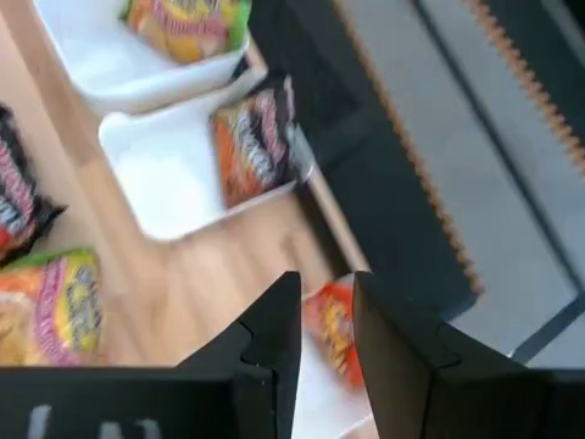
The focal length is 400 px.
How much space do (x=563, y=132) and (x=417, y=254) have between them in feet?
3.791

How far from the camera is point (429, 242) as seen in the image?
1.514 metres

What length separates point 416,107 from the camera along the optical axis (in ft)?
5.567

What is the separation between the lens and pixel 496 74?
189.0 centimetres

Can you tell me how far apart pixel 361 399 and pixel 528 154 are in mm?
1835

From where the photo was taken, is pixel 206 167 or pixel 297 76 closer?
pixel 206 167

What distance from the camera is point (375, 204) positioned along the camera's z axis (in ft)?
4.827

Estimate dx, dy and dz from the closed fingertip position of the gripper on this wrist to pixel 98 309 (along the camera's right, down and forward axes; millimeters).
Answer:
(-207, 72, 285)

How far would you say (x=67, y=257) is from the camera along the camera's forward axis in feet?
1.303

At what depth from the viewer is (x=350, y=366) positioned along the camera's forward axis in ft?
1.390

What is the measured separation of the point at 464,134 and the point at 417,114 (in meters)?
0.251

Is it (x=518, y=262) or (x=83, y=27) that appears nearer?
(x=83, y=27)

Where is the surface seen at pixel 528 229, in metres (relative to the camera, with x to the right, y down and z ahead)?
(1.056, 0.046, 1.756)

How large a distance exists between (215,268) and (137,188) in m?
0.131

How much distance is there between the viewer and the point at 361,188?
1467 millimetres

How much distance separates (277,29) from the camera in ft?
2.913

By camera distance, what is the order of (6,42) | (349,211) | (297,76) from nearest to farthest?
(6,42)
(297,76)
(349,211)

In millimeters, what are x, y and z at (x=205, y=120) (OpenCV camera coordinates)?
(-109, -125, 493)

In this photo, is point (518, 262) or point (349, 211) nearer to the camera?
point (349, 211)

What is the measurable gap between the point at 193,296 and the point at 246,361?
0.415 m

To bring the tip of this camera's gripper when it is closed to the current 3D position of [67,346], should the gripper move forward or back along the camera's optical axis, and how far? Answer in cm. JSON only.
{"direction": "forward", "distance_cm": 27.0}

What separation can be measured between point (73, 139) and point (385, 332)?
0.469 metres

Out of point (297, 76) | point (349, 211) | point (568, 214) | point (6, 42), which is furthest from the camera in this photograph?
point (568, 214)

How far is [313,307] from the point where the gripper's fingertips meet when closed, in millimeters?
341

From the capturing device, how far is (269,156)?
1.399 ft

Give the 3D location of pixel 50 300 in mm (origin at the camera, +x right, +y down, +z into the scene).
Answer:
(-238, 80, 382)

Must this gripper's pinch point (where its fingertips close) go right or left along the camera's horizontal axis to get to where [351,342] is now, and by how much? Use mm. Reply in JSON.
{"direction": "right", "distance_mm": 52}
